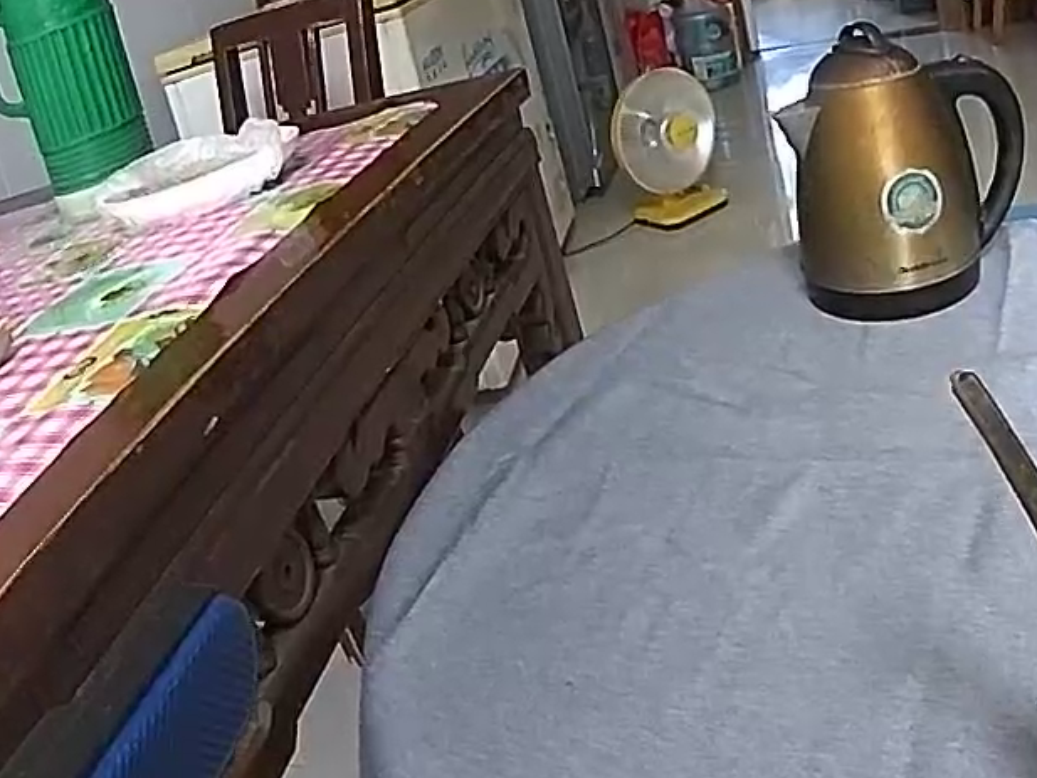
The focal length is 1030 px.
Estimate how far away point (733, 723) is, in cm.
48.7
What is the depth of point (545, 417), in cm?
82.0
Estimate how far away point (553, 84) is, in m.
3.053
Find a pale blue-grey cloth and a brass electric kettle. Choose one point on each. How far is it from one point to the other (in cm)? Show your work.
Pale blue-grey cloth: at (726, 688), depth ≈ 51.0 cm
Brass electric kettle: at (894, 224), depth ≈ 81.5 cm
Gap across the image ≈ 30.5 cm
Depth gap = 81.5 - 51.0 = 30.5 cm
Straight-line distance = √(gap across the image² + depth gap²) = √(30.5² + 30.5²) = 43.1 cm
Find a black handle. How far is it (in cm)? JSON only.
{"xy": [968, 79], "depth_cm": 83.8}
